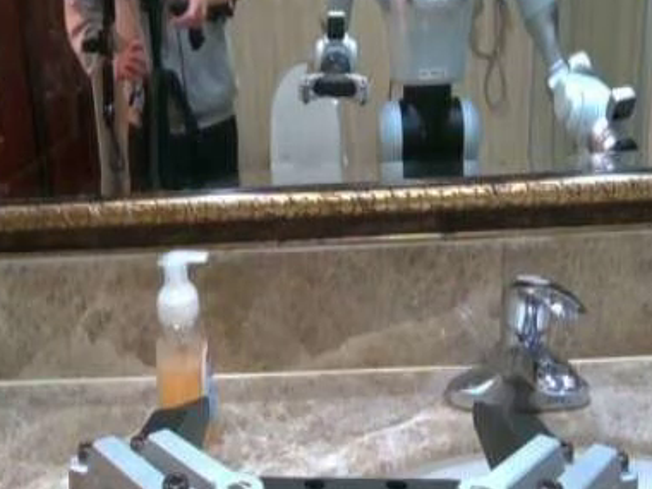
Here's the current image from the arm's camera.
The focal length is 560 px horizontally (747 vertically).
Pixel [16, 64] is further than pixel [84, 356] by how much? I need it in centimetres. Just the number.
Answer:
88
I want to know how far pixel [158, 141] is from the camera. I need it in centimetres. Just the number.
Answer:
122
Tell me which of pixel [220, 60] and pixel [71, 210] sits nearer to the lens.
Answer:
pixel [71, 210]
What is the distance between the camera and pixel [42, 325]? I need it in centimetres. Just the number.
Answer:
51
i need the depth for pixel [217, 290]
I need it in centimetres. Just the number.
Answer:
50
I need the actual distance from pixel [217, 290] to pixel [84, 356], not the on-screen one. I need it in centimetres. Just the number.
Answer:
14
